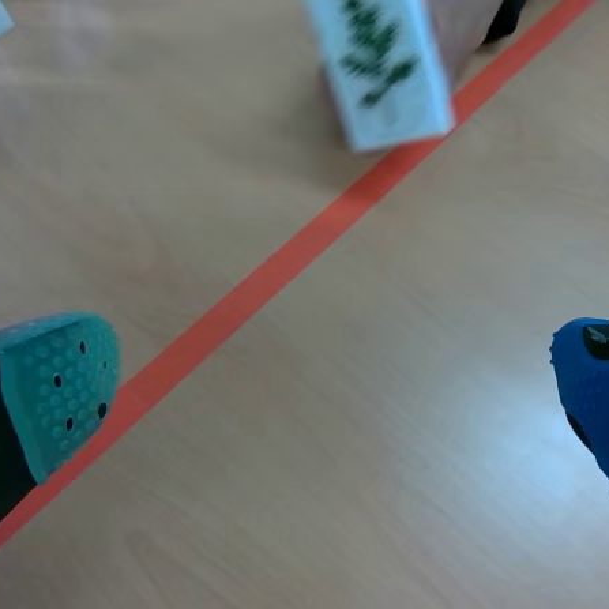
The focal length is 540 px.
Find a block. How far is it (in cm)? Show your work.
Pixel: (380, 67)
Opposite edges: (329, 80), (438, 48)
Apparent span = sqrt((438 - 329)**2 + (80 - 48)**2) = 114 px
Actual span ~ 6.2 cm
Distance from the camera = focal length * actual span / apparent span = 540 * 6.2 / 114 = 29.4 cm
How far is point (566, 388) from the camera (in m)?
0.11
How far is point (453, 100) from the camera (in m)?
0.38
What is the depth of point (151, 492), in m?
0.26
